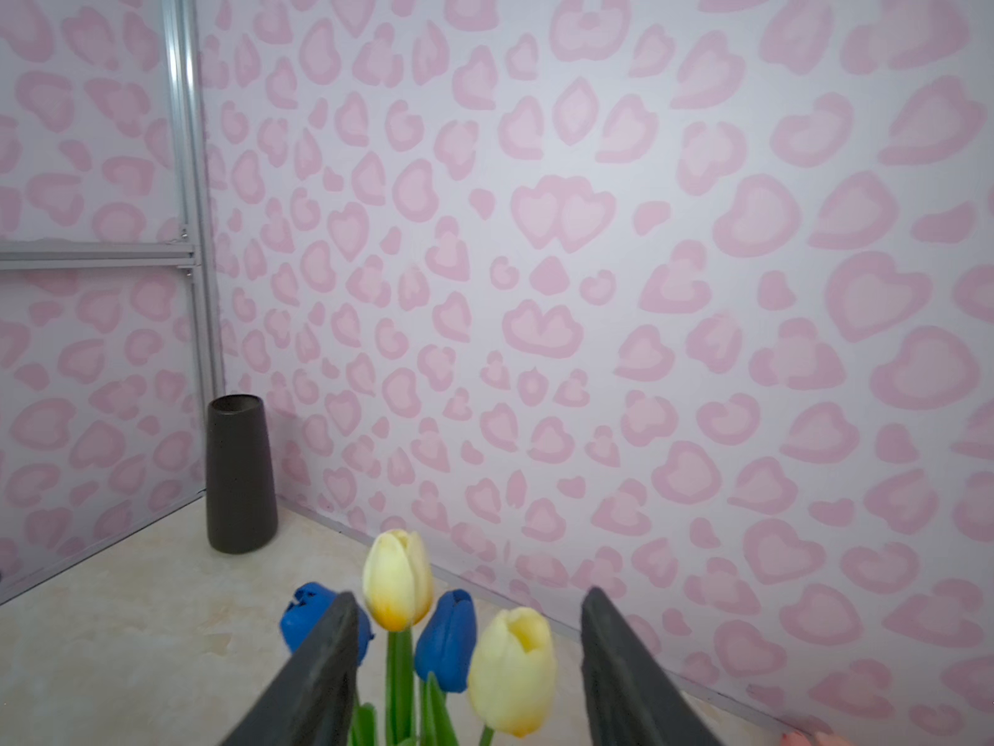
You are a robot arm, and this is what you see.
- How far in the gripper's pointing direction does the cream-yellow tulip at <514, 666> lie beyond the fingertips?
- Still 3.2cm.
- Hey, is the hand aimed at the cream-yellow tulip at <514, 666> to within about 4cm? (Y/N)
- N
